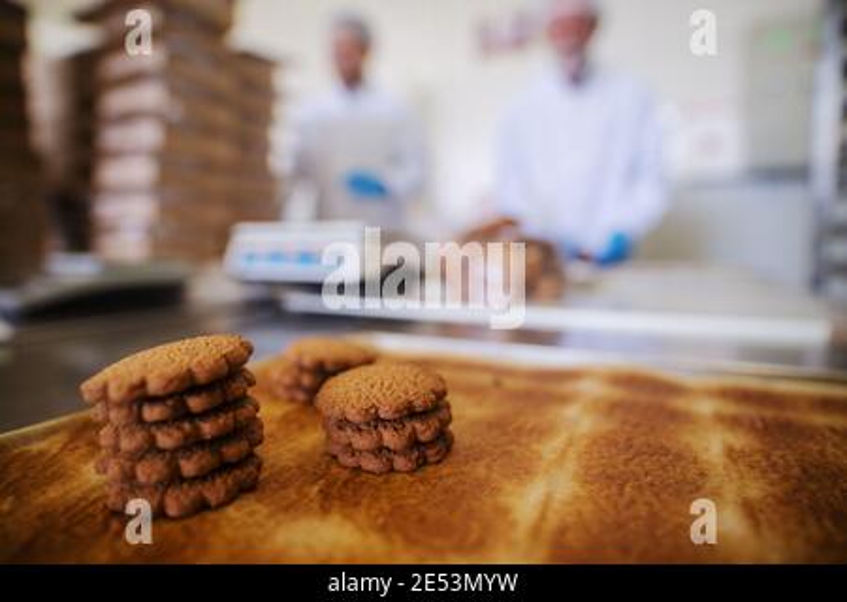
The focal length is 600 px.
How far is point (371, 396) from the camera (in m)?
0.73
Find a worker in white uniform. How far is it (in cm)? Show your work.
Location: (358, 142)
Edges: (341, 17), (369, 224)
Apparent span = sqrt((369 - 341)^2 + (224 - 17)^2) = 209 px
True span ≈ 80.0 cm
Depth = focal length * true span / apparent span = 600 * 80.0 / 209 = 229.7 cm
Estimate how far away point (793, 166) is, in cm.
271.0
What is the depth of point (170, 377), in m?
0.66
